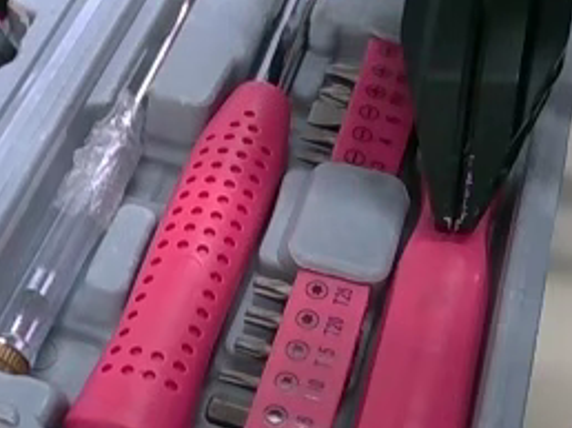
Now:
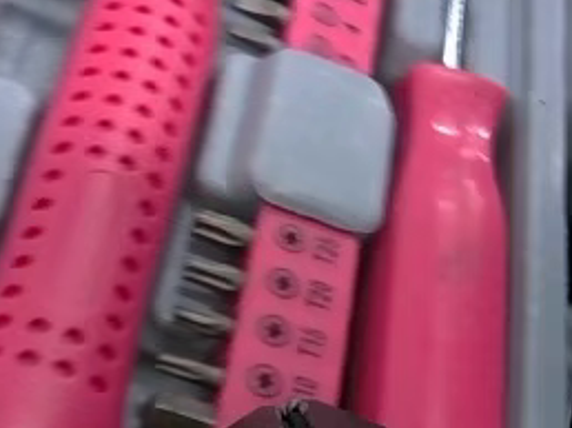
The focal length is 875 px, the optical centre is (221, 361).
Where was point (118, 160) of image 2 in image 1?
[197, 248]
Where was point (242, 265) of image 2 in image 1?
[282, 309]
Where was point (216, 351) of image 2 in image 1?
[260, 366]
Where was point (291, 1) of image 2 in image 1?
[339, 128]
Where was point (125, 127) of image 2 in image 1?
[203, 227]
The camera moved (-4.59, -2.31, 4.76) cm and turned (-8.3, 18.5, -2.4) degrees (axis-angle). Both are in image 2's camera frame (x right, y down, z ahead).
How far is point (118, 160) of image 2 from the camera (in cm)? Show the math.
Match in image 1: (197, 248)
Lens distortion: small
Without the rotation = (197, 248) rotated by (8.3, -18.5, 2.4) degrees = (-96, 95)
Shift in x = -96 - 118 = -214 px
Pixels from centre = -96 - 221 = -317 px
Depth = (focal length · move right - pixels from centre · move ahead) / shift = (875 · (-4.59) - (-317) · 4.76) / (-214) = (-4016.25 - (-1508.92)) / (-214) = -2507.33 / (-214) = 11.7 cm
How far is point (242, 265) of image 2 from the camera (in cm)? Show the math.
Match in image 1: (282, 309)
Lens distortion: small
Without the rotation = (282, 309) rotated by (8.3, -18.5, 2.4) degrees = (-2, 172)
Shift in x = -2 - 242 = -244 px
Pixels from centre = -2 - 221 = -223 px
Depth = (focal length · move right - pixels from centre · move ahead) / shift = (875 · (-4.59) - (-223) · 4.76) / (-244) = (-4016.25 - (-1061.48)) / (-244) = -2954.77 / (-244) = 12.1 cm
